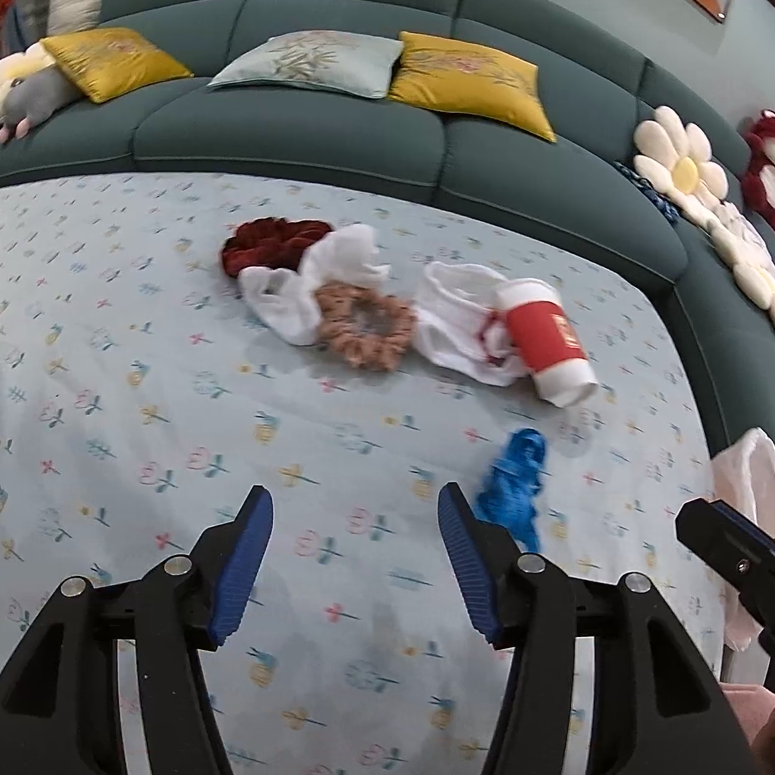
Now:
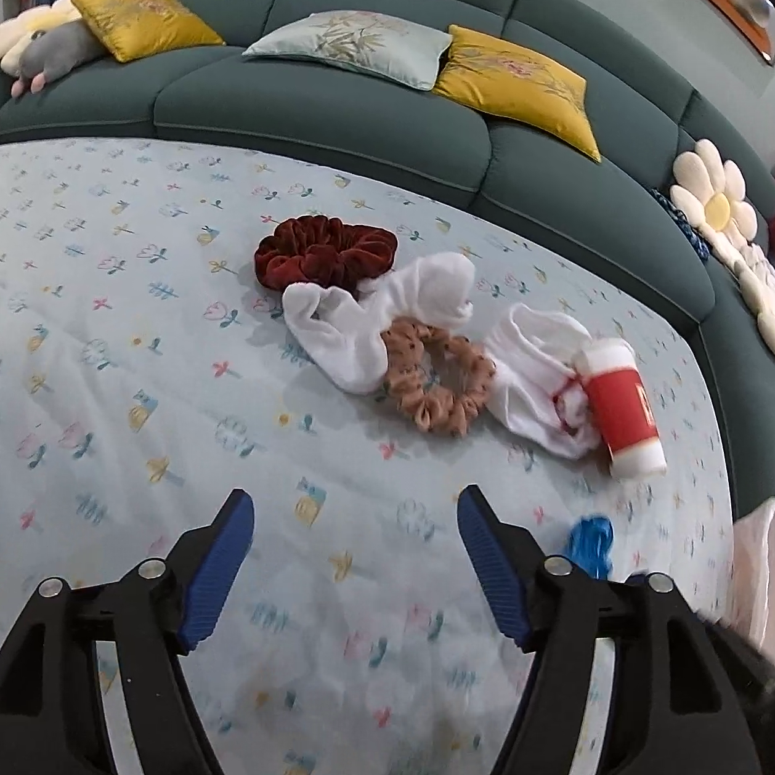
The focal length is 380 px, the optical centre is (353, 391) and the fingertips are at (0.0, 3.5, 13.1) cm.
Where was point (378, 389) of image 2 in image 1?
[319, 340]
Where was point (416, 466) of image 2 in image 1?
[353, 397]
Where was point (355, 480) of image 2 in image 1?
[302, 409]
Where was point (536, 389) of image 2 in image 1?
[460, 330]
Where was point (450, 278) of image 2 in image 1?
[353, 243]
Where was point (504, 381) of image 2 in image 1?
[425, 324]
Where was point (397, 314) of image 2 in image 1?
[321, 277]
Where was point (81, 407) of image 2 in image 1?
[90, 378]
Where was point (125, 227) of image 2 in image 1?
[118, 245]
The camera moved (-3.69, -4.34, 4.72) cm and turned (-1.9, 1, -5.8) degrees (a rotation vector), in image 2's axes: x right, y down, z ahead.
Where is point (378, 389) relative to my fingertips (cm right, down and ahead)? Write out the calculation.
Same point in image 1: (319, 340)
Lens distortion: small
Corrected for the turn = (319, 340) rotated by (1.9, -1, 5.8) degrees = (318, 323)
Parallax in y = 323 - 389 = -66 px
Pixels from centre = 323 - 391 = -68 px
Depth = (focal length * move down - pixels from centre * move ahead) / parallax = (380 * (-4.34) - (-68) * 4.72) / (-66) = (-1649.2 - (-320.96)) / (-66) = -1328.24 / (-66) = 20.1 cm
Right of the camera = (x - centre x) * depth / focal length = (378 - 353) * 20.1 / 380 = 1.3 cm
Down from the camera = (y - centre y) * depth / focal length = (389 - 391) * 20.1 / 380 = -0.1 cm
Offset = (right, down, depth) - fingertips = (1.3, -0.1, 20.1) - (0.0, 3.5, 13.1) = (1.3, -3.6, 7.0) cm
If I closed now, would that point be between the fingertips? no
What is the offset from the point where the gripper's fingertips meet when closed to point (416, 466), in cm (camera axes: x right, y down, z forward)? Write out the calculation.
Same point in image 1: (353, 397)
Lens distortion: small
Corrected for the turn = (353, 397) rotated by (1.9, -1, 5.8) degrees = (346, 384)
Parallax in y = 384 - 466 = -82 px
Pixels from centre = 384 - 391 = -7 px
Depth = (focal length * move down - pixels from centre * move ahead) / parallax = (380 * (-4.34) - (-7) * 4.72) / (-82) = (-1649.2 - (-33.04)) / (-82) = -1616.16 / (-82) = 19.7 cm
Right of the camera = (x - centre x) * depth / focal length = (416 - 353) * 19.7 / 380 = 3.3 cm
Down from the camera = (y - centre y) * depth / focal length = (466 - 391) * 19.7 / 380 = 3.9 cm
Offset = (right, down, depth) - fingertips = (3.3, 3.9, 19.7) - (0.0, 3.5, 13.1) = (3.3, 0.4, 6.6) cm
If I closed now, would that point be between the fingertips? no
